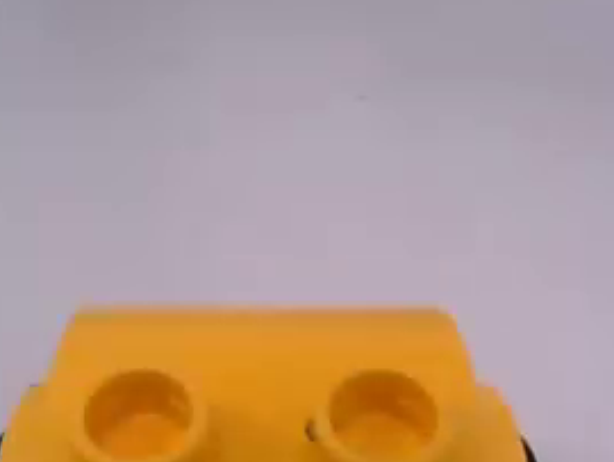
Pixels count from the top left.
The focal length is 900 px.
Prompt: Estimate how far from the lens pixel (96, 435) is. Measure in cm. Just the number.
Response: 7.6

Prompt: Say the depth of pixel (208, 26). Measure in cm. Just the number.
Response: 21.2

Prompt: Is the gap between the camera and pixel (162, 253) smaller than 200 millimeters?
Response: yes

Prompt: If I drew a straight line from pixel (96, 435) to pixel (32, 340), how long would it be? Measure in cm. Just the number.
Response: 7.0

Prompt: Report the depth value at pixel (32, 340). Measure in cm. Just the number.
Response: 14.2

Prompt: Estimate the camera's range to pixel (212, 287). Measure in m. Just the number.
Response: 0.152

